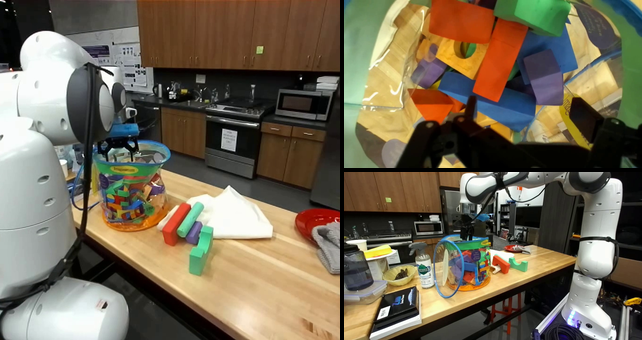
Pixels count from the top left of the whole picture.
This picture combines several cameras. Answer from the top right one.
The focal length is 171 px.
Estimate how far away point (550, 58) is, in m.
0.21
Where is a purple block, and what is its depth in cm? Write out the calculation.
Pixel: (545, 79)
Edges: (531, 85), (562, 73)
Size in the image = sqrt((562 - 531)^2 + (85 - 73)^2) = 33 px
True size ≈ 3.8 cm
Distance = focal length * true size / size in the image = 171 * 3.8 / 33 = 19.7 cm
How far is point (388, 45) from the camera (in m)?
0.37
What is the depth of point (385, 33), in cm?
35.5
